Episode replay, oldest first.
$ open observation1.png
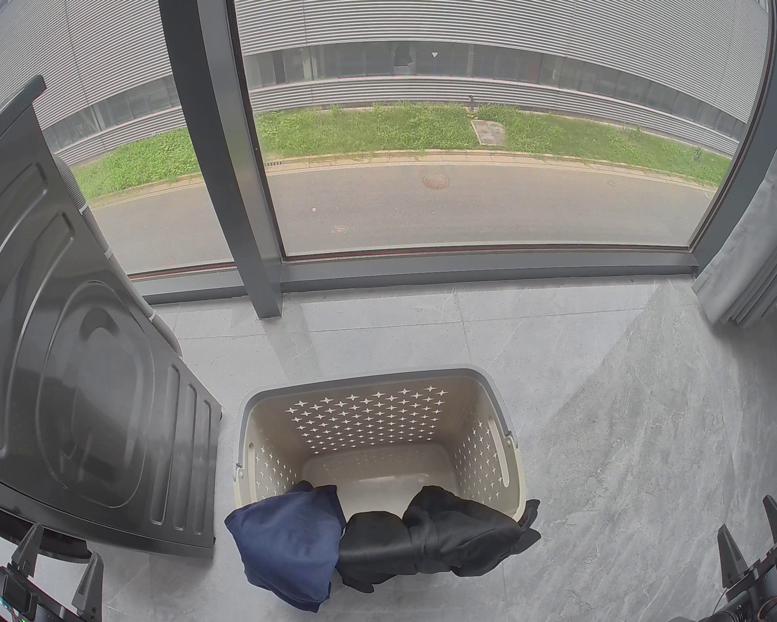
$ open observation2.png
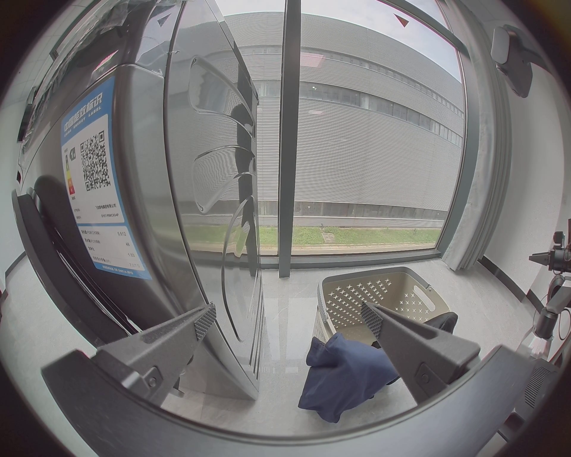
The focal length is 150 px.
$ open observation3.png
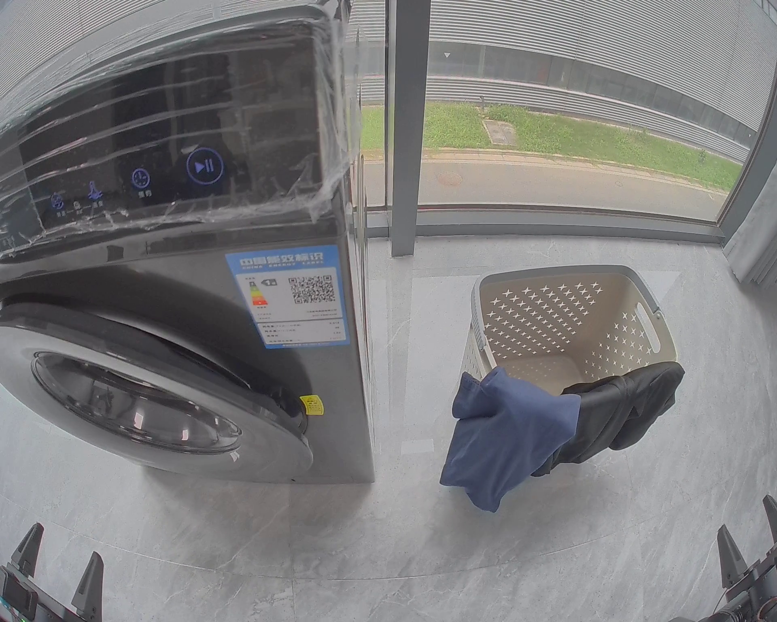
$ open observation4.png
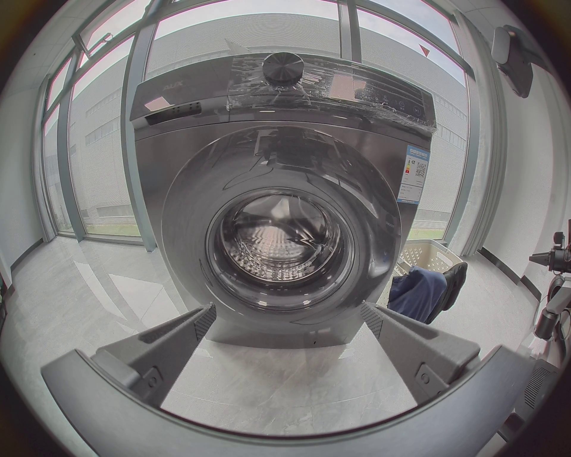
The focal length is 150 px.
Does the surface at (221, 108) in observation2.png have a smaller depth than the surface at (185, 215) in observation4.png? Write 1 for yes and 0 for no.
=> 1
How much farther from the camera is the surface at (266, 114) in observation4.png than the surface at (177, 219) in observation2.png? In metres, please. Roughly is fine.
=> 0.11 metres
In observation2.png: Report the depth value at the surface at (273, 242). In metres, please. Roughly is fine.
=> about 0.95 metres
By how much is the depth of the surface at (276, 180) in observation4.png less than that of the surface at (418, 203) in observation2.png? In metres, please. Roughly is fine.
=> 0.69 metres
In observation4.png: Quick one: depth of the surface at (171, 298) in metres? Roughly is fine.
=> about 0.68 metres
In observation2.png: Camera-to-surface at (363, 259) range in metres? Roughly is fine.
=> about 1.01 metres
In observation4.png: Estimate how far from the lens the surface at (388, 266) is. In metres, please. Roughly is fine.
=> about 0.28 metres
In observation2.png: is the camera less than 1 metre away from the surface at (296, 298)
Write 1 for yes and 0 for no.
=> 1
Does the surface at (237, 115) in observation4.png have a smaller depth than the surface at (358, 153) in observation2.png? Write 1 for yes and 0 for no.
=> 1
